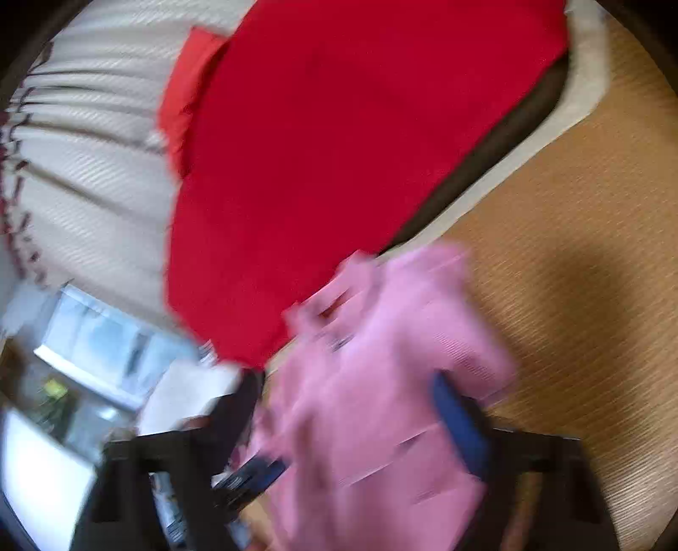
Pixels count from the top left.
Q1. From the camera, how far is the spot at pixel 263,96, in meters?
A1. That's 0.301 meters.

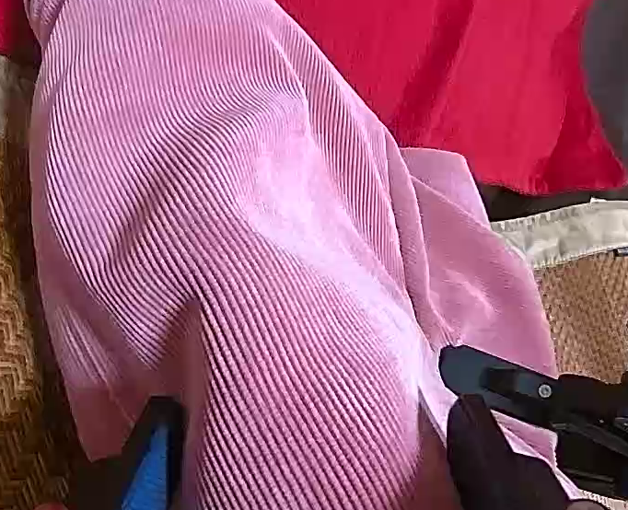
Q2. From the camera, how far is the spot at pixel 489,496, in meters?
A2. That's 0.085 meters.

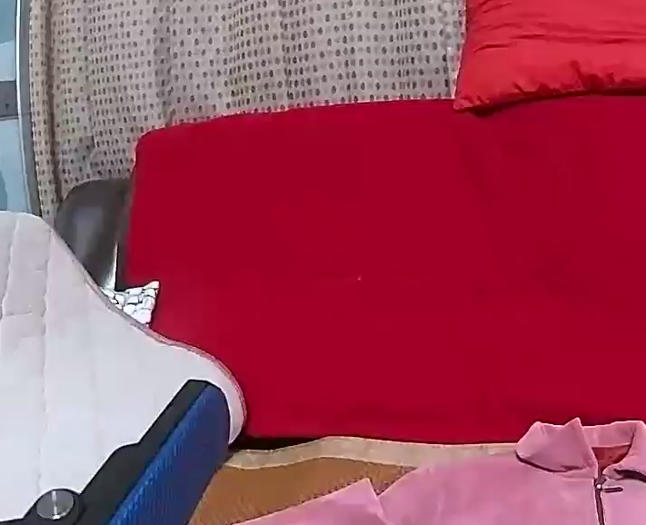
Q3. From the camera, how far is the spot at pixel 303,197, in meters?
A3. That's 0.918 meters.

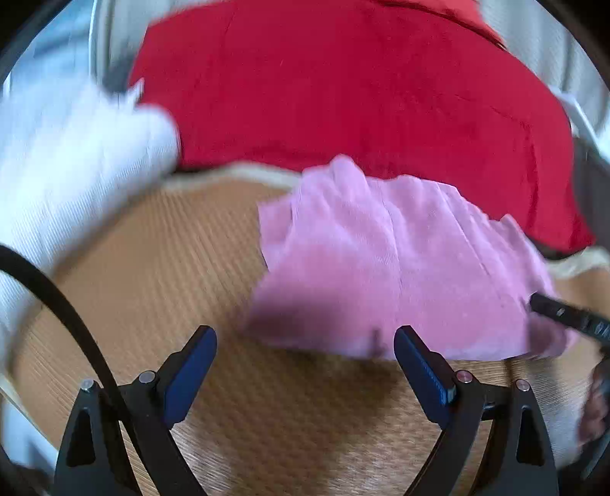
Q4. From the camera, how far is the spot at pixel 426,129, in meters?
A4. That's 0.403 meters.

